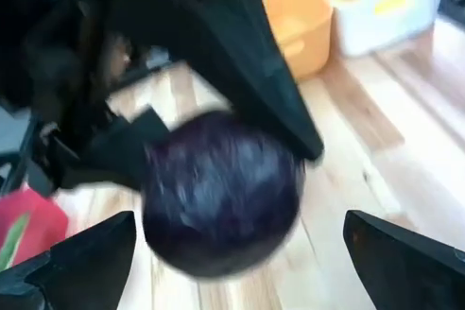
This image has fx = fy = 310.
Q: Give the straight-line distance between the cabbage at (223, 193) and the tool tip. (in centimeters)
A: Approximately 2.7cm
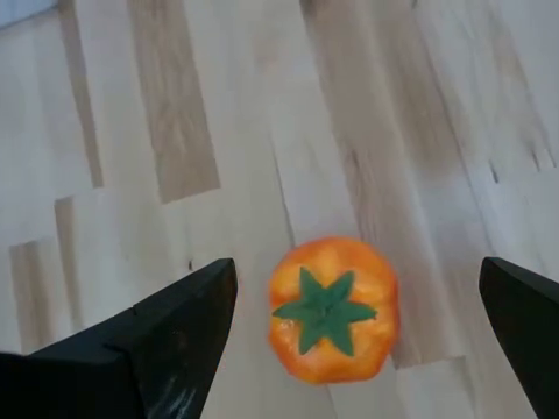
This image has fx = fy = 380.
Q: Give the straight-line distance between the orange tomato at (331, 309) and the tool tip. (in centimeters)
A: Approximately 8.4cm
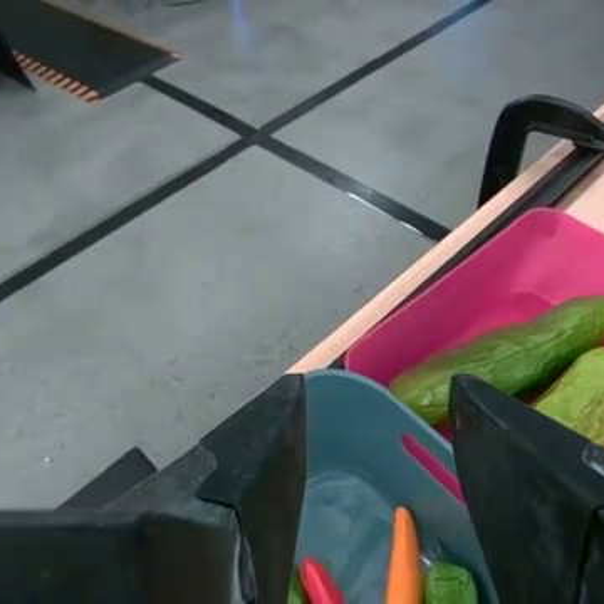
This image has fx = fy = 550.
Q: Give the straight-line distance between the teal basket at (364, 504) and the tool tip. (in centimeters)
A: Approximately 19.9cm
